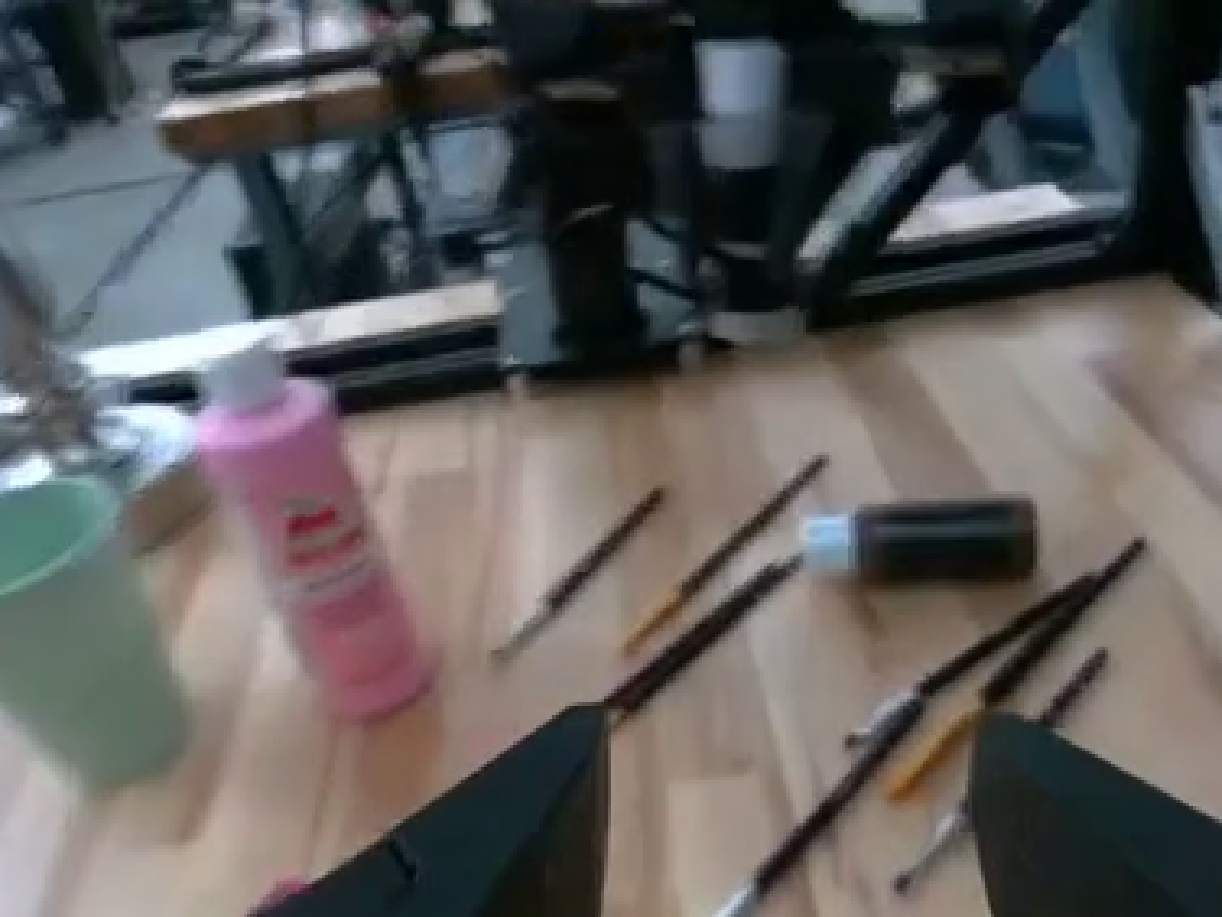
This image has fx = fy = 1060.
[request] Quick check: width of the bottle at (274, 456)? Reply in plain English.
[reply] 4.1cm wide.
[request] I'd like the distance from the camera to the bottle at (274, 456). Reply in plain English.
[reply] 36.6cm.
